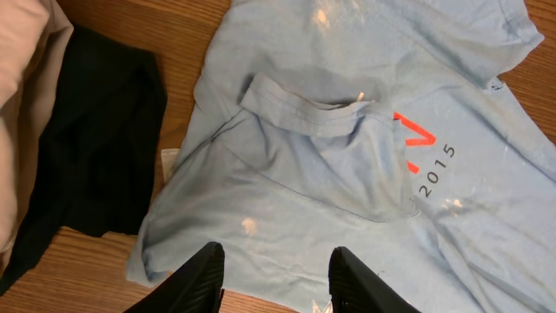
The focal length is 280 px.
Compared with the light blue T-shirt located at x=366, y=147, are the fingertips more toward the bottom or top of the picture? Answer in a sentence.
The fingertips are closer to the bottom edge than the light blue T-shirt located at x=366, y=147.
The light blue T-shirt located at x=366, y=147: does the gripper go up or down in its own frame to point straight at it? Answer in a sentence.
For pointing at the light blue T-shirt located at x=366, y=147, the required vertical shift in the end effector's frame is down.
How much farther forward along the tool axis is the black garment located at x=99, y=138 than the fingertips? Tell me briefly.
Close to 5.2 inches.
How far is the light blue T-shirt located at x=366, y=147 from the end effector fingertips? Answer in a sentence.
It's 8.3 inches.
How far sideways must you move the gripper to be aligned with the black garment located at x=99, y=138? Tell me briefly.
Roughly 5.5 inches left for the black garment located at x=99, y=138.
